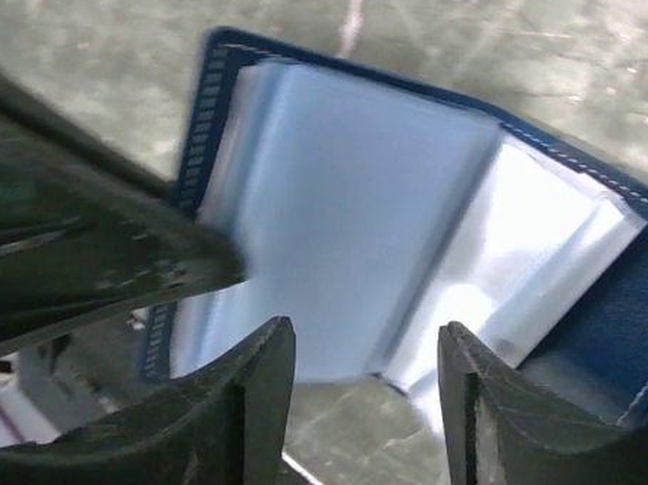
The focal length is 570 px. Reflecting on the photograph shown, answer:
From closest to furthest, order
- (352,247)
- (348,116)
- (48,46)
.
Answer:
(348,116) < (352,247) < (48,46)

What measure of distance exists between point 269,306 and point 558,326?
8.3 cm

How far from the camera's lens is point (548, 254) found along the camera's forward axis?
0.153 m

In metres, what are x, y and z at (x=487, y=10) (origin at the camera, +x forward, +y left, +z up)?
(0.157, -0.046, 0.066)

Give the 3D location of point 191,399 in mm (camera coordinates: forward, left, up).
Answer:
(92, 21, -25)

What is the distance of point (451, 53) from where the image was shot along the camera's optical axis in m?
0.166

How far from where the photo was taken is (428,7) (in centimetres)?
16.8

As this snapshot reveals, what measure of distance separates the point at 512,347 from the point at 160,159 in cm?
17.8

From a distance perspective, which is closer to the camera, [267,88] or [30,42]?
[267,88]

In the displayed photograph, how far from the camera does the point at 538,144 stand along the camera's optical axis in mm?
154

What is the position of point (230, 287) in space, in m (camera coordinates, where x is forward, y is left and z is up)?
(0.151, 0.024, -0.012)

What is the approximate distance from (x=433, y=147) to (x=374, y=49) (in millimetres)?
52

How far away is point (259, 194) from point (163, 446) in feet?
0.266

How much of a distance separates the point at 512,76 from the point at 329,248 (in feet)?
0.232

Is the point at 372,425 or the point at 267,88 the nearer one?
the point at 267,88

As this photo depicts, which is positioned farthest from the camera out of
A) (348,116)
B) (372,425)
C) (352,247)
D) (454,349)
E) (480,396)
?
(372,425)

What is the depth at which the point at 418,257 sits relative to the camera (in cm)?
16.9

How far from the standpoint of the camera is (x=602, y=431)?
71mm

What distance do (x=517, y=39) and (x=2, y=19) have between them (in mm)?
295

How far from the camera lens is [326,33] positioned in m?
0.194

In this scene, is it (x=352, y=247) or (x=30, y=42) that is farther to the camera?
(x=30, y=42)

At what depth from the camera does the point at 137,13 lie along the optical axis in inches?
10.05

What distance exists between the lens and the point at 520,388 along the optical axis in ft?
0.303
